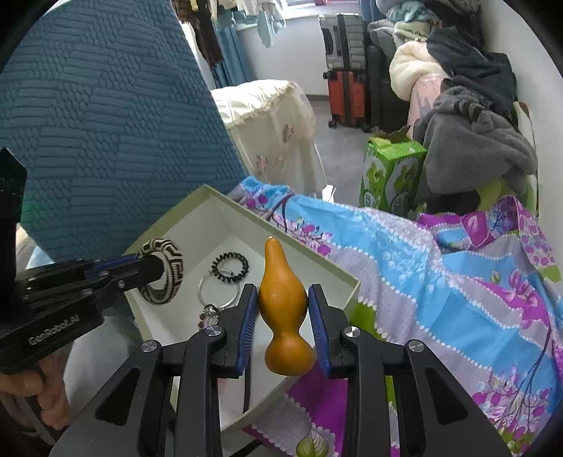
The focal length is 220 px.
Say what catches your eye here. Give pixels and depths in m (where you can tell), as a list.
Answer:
- orange gourd pendant (283, 306): 0.109 m
- bangle (169, 274)

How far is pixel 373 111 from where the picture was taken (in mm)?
1089

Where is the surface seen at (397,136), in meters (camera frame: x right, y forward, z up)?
(0.381, 0.571, 0.316)

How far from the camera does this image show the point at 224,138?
344mm

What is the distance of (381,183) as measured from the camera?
589 mm

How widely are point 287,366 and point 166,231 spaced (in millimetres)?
248

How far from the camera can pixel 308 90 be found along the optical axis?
5.941 ft

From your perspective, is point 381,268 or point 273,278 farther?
point 381,268

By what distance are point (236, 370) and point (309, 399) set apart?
176mm

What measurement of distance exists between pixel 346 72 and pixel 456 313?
139.5 centimetres

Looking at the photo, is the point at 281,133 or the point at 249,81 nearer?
the point at 281,133

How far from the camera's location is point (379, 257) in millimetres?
269

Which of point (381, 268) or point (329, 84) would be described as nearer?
point (381, 268)

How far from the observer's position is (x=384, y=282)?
9.89 inches

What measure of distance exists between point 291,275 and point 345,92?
4.773 feet

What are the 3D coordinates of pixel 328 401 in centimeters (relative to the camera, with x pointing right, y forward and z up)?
(4.8, 16.4, -16.6)

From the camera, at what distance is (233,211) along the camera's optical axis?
10.46 inches

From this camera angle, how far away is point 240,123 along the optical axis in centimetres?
41.3
